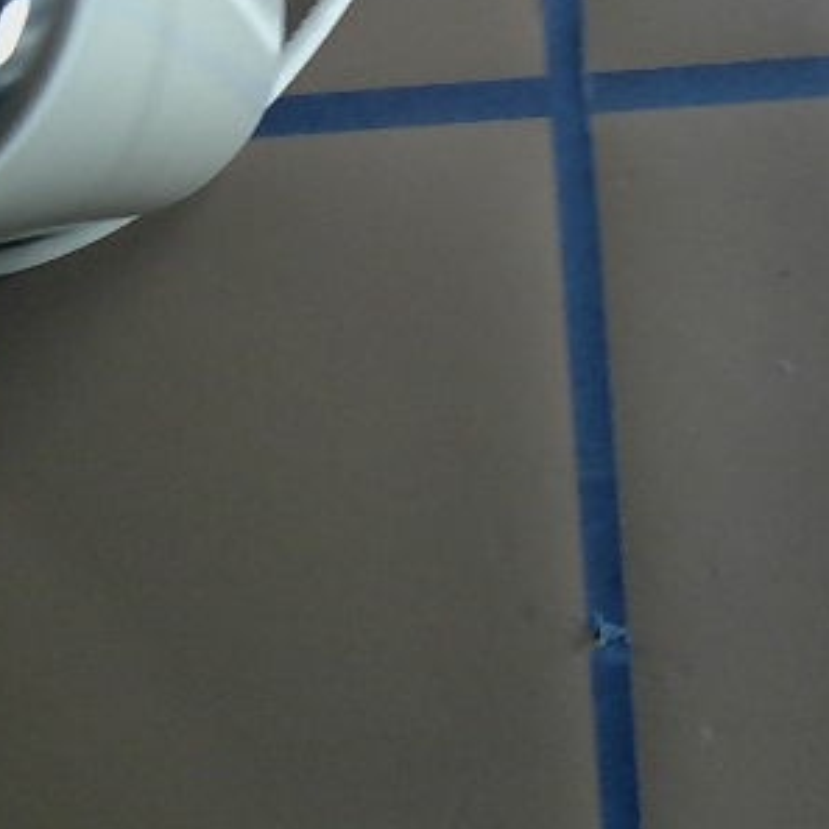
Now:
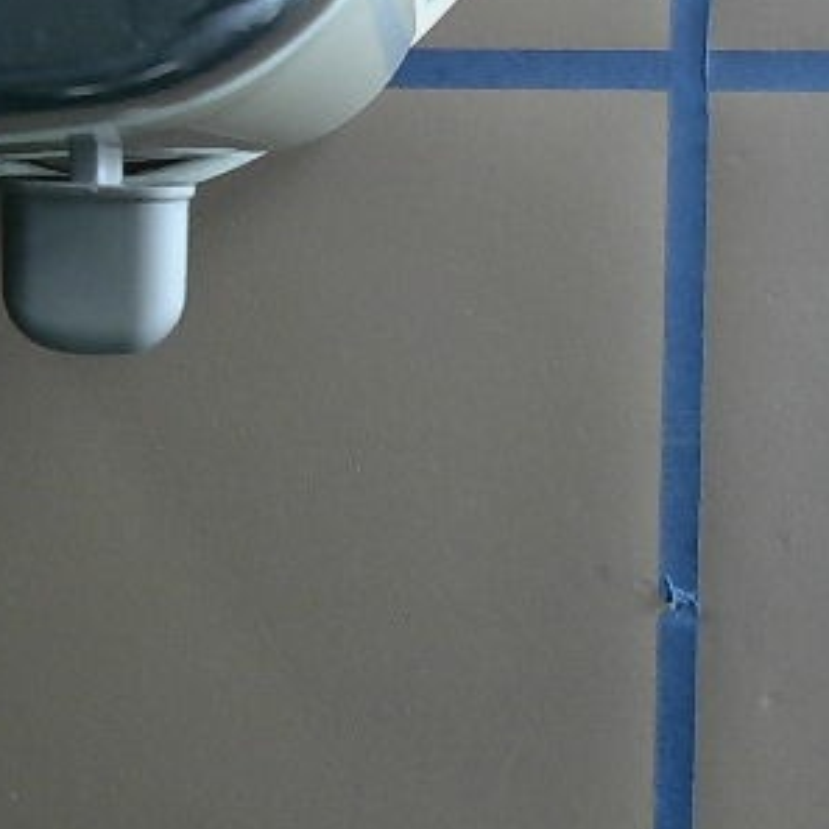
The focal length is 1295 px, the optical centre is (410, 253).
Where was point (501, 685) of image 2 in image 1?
[432, 739]
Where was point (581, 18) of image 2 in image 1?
[453, 52]
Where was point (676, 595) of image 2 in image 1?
[606, 631]
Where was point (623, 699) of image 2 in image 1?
[559, 744]
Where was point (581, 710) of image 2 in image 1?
[517, 759]
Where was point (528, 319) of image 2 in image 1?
[427, 365]
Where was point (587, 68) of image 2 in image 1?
[463, 103]
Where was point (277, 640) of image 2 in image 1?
[201, 710]
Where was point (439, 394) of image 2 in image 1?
[343, 449]
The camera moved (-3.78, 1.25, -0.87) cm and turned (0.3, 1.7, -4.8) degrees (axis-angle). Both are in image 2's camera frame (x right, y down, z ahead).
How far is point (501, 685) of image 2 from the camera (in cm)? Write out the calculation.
In image 1: (432, 739)
Lens distortion: small
With the camera's turn undone = (432, 739) rotated by (-0.3, -1.7, 4.8) degrees = (352, 745)
Disparity in x = 352 - 501 = -149 px
Pixels from centre = 352 - 410 = -58 px
Depth = (focal length * move right - pixels from centre * move ahead) / disparity = (1295 * (-3.78) - (-58) * (-0.87)) / (-149) = (-4895.1 - 50.46) / (-149) = -4945.56 / (-149) = 33.2 cm
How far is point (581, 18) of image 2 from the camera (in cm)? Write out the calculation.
In image 1: (453, 52)
Lens distortion: small
With the camera's turn undone = (453, 52) rotated by (-0.3, -1.7, 4.8) degrees = (431, 62)
Disparity in x = 431 - 581 = -150 px
Pixels from centre = 431 - 410 = 21 px
Depth = (focal length * move right - pixels from centre * move ahead) / disparity = (1295 * (-3.78) - 21 * (-0.87)) / (-150) = (-4895.1 - (-18.27)) / (-150) = -4876.83 / (-150) = 32.5 cm
